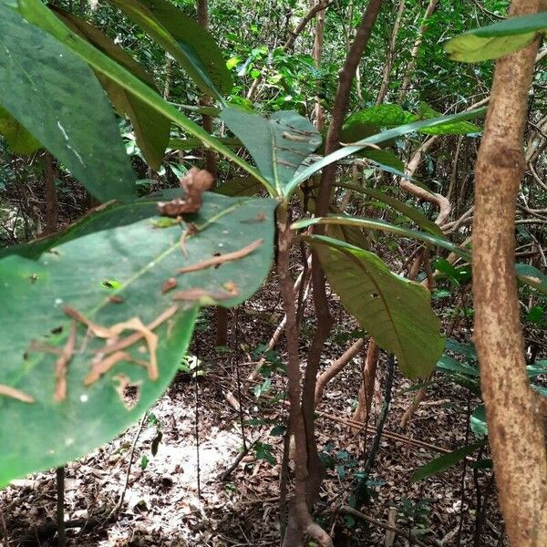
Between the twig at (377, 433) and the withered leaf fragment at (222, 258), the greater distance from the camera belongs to the twig.
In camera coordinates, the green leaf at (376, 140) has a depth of 76.7 cm.
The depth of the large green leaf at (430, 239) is 70.8 cm.
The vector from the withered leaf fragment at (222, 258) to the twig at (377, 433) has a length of 91.8 cm.
